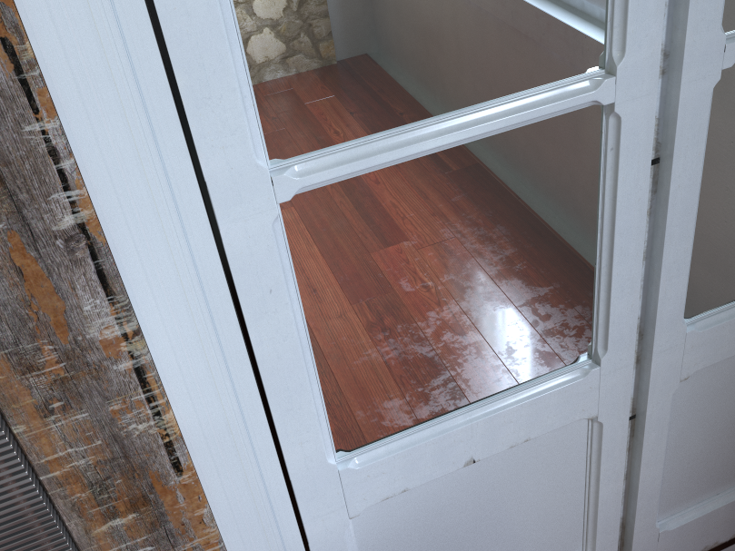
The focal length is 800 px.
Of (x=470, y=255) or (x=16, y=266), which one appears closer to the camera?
(x=16, y=266)

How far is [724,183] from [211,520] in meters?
0.80

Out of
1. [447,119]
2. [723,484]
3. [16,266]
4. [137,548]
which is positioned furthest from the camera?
[723,484]

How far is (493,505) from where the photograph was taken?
1.27 meters

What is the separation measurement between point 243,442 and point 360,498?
0.22 m

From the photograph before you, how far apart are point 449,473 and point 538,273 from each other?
1.09ft

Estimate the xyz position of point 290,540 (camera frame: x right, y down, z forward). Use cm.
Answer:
(-10, 36, 112)

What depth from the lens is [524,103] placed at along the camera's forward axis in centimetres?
86

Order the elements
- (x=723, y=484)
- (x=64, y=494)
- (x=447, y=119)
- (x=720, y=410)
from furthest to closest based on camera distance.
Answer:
(x=723, y=484), (x=720, y=410), (x=64, y=494), (x=447, y=119)

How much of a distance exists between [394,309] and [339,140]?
24 cm

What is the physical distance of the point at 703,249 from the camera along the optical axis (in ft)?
3.66

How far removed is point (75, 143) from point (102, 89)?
0.06 meters

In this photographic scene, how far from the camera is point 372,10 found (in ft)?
2.46

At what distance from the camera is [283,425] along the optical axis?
99 centimetres

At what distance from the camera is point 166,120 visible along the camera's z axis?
726 millimetres

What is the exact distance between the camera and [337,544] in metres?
1.16

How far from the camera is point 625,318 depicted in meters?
1.11

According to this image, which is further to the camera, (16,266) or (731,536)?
(731,536)

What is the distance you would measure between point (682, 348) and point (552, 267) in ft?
1.04

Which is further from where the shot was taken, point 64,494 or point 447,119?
point 64,494

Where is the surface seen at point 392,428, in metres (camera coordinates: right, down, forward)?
(0.03, 0.20, 1.09)

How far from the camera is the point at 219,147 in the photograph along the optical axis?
76cm

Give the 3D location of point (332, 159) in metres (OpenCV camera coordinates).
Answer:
(-0.04, -0.12, 0.82)
